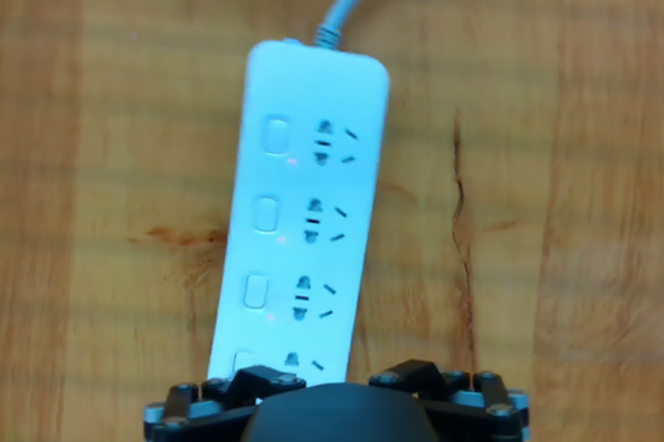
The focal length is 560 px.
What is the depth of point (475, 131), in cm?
33.5
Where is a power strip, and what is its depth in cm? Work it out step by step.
Location: (315, 87)
Opposite edges: (232, 207), (369, 224)
Span in the image = √((369 − 232)² + (224 − 207)²) = 138 px
Actual span ≈ 7.4 cm
Depth = focal length × actual span / span in the image = 560 × 7.4 / 138 = 30.0 cm
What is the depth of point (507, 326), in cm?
34.4
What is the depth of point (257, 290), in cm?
30.1
